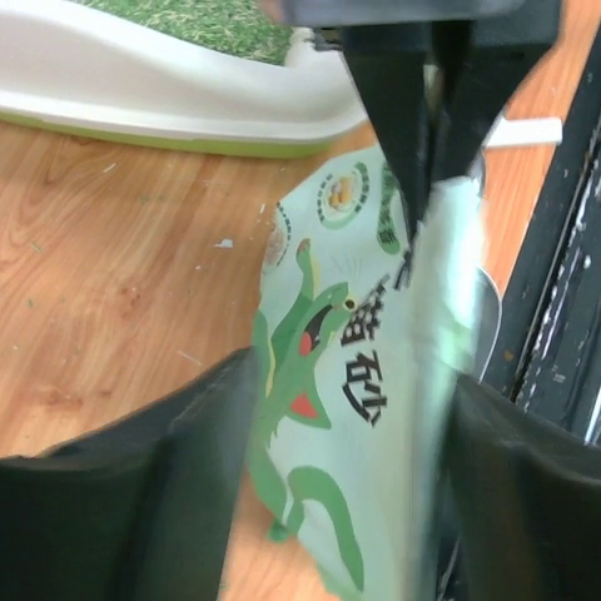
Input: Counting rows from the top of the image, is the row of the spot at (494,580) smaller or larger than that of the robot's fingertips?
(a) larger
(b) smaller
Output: (a) larger
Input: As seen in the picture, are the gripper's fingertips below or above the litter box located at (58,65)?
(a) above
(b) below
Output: (b) below
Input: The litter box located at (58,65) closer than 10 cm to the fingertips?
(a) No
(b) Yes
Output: (a) No
